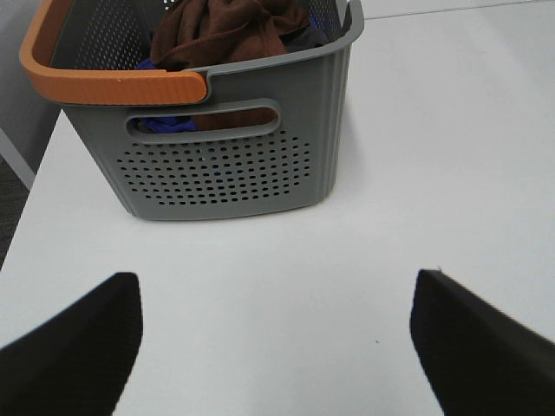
Would a person carrying the orange handle at (103, 82) over to the dark brown towel at (227, 30) have to move it toward the right or the left side of the photo?
right

Can you tell if your hand is to the right of the grey perforated basket at (225, 165)? Yes or no?
Yes.

Determine whether the grey perforated basket at (225, 165) is down or up from the dark brown towel at (227, 30) in the image.
down

Toward the orange handle at (103, 82), does the grey perforated basket at (225, 165) need to move up or down in the image?
up

